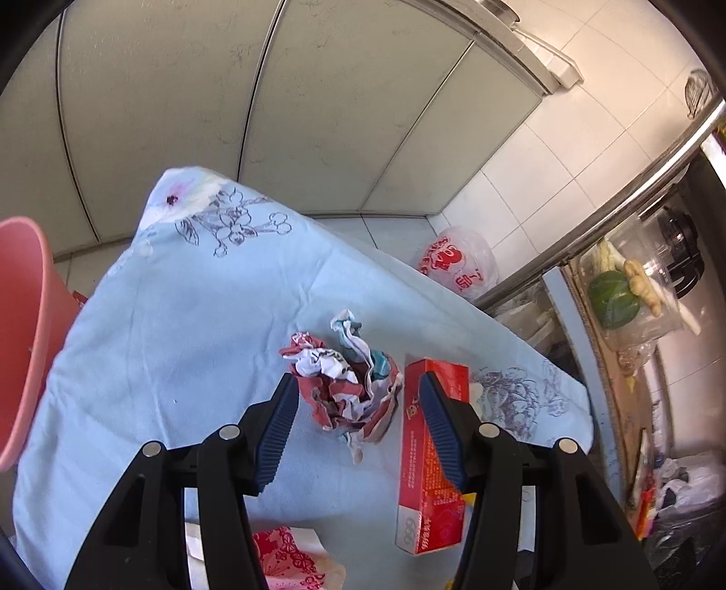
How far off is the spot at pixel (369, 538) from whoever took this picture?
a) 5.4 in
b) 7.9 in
a) 5.4 in
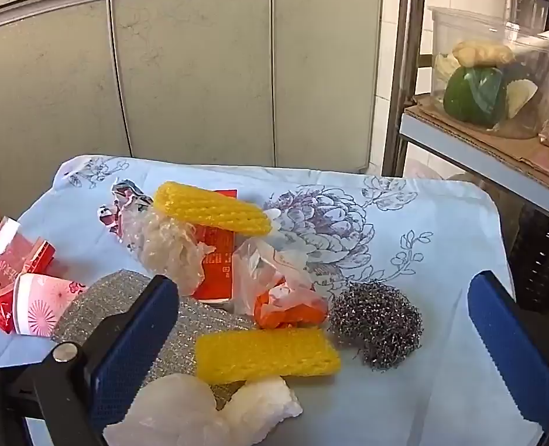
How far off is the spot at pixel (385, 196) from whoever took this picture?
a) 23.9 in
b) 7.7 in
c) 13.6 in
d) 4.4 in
c) 13.6 in
